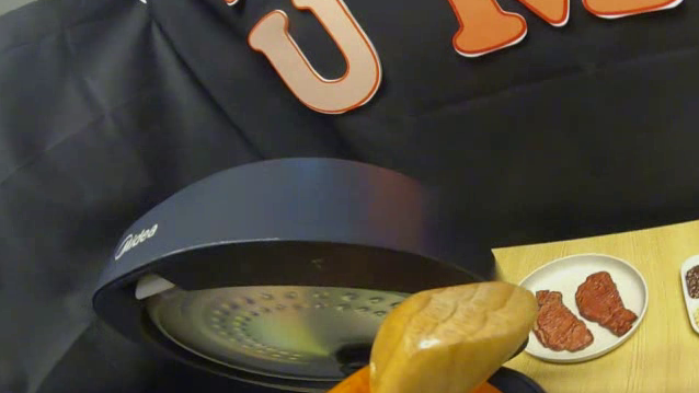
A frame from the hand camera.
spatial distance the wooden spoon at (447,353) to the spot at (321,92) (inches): 26.8
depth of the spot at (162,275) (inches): 3.7
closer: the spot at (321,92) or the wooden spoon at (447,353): wooden spoon at (447,353)
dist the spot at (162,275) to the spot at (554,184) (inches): 23.0
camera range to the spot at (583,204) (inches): 19.9
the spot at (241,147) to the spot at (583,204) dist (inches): 32.6
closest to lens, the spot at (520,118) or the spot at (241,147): spot at (520,118)
